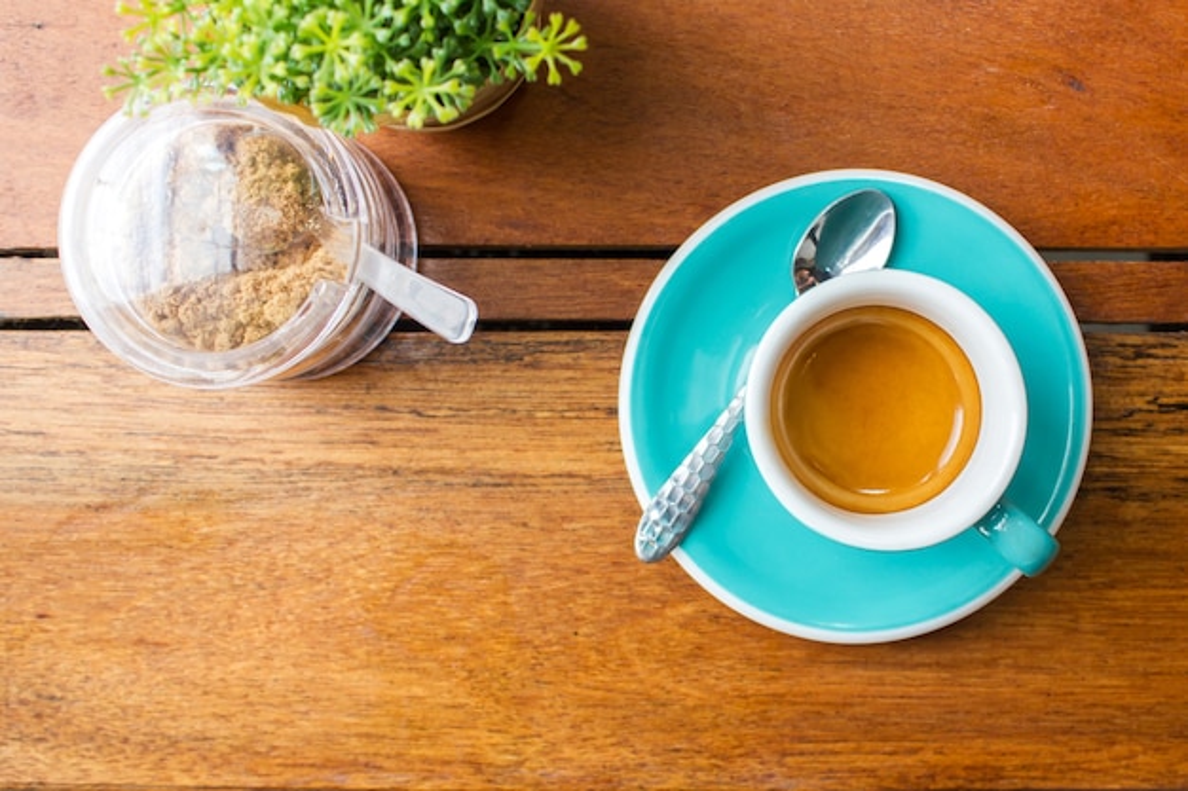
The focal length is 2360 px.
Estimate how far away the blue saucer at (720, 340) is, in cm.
62.0
